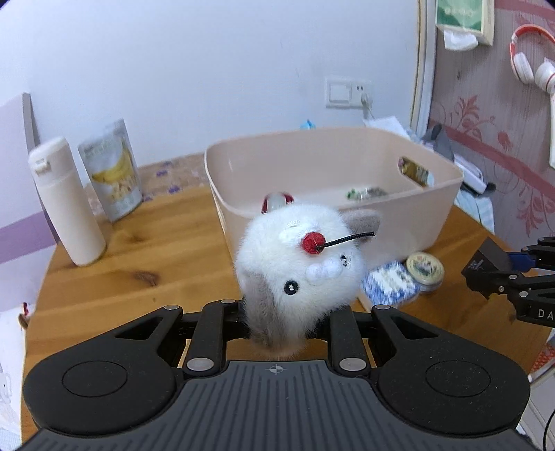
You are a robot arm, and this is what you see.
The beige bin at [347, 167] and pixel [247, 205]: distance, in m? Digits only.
0.178
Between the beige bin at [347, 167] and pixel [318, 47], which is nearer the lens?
beige bin at [347, 167]
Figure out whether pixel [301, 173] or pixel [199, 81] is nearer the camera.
pixel [301, 173]
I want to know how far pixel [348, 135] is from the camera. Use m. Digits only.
0.385
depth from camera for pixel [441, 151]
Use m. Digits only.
0.569
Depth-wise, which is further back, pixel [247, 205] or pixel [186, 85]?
pixel [186, 85]
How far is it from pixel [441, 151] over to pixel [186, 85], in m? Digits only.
0.668
